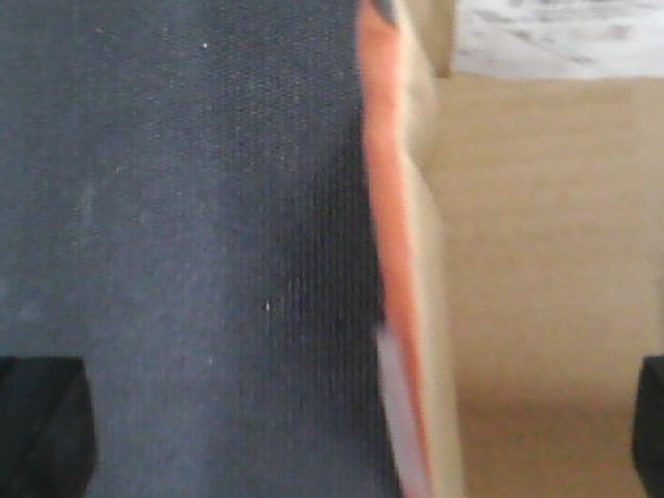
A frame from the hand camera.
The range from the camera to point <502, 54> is 20.6 centimeters.
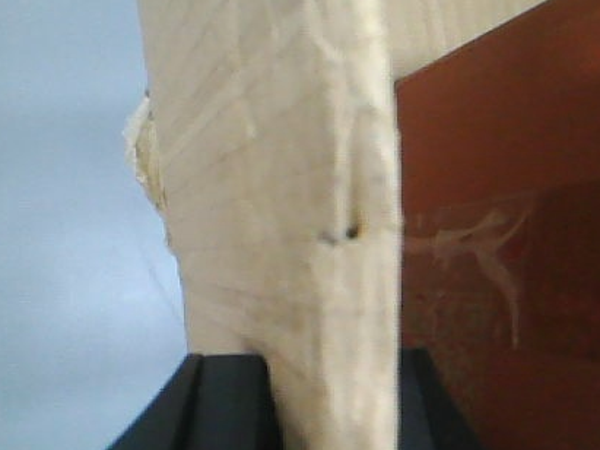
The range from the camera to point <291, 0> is 9.8 centimeters.
